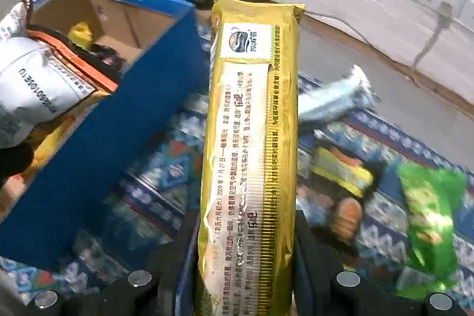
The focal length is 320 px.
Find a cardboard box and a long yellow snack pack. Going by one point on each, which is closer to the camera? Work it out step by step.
Cardboard box: pixel (63, 202), depth ≈ 24.7 cm
Long yellow snack pack: pixel (241, 310), depth ≈ 8.5 cm
Comparison: 8.5 < 24.7
Answer: long yellow snack pack
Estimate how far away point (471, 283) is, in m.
0.254
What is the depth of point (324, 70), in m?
0.865
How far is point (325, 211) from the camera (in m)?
0.276
